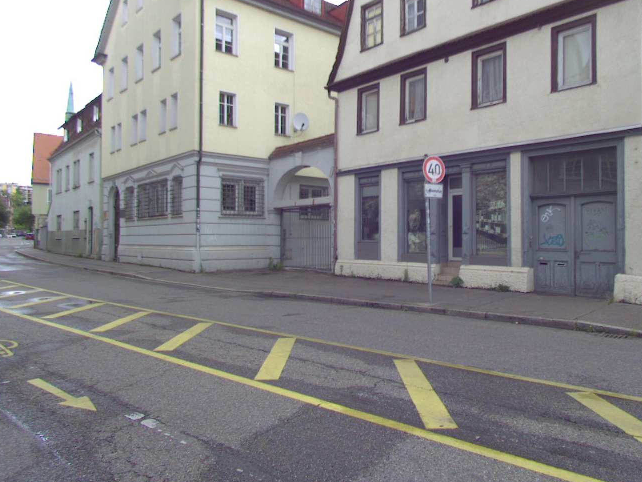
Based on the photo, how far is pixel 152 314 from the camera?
10067 millimetres

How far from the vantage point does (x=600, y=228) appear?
10876 mm

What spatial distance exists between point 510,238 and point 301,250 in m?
11.5

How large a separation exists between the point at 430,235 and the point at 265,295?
5.11 m

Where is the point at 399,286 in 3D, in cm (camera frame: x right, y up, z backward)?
(229, -126, -1432)

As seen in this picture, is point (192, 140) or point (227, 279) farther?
point (192, 140)

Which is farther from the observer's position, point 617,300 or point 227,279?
point 227,279

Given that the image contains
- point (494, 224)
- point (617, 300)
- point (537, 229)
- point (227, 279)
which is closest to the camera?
point (617, 300)

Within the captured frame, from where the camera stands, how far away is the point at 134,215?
24685 millimetres

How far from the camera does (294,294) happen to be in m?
13.2

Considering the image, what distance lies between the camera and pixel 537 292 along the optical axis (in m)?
12.1

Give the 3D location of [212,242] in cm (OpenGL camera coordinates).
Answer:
(-420, -3, -1985)

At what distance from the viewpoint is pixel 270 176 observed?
21.2 m

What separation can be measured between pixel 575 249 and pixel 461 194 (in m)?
3.83

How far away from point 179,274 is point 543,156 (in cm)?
1364

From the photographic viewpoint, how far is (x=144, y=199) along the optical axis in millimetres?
24163

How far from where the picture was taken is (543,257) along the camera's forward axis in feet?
39.2

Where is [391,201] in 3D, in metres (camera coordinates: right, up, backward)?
(2.24, 1.19, -15.57)

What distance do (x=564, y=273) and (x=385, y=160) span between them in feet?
21.4

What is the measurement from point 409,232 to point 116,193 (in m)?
18.6

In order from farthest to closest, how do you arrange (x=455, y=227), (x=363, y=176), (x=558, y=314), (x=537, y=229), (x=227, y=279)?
(x=227, y=279)
(x=363, y=176)
(x=455, y=227)
(x=537, y=229)
(x=558, y=314)

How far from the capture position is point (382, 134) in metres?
15.9

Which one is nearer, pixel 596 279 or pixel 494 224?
pixel 596 279
